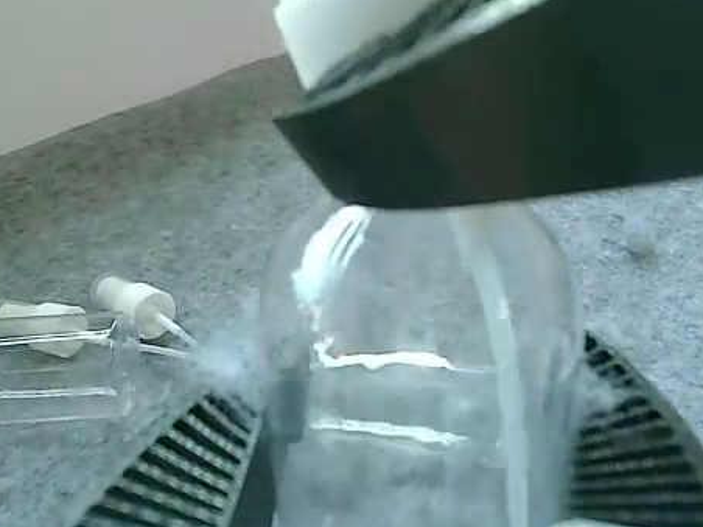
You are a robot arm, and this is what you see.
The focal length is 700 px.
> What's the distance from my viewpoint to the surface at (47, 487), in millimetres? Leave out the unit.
256
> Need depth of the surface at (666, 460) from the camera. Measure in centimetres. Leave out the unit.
9.0
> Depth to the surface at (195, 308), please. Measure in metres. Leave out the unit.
0.337
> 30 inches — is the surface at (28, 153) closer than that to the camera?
Yes.
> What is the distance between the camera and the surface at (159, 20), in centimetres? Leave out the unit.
52.3
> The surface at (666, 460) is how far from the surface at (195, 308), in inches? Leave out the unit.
10.7
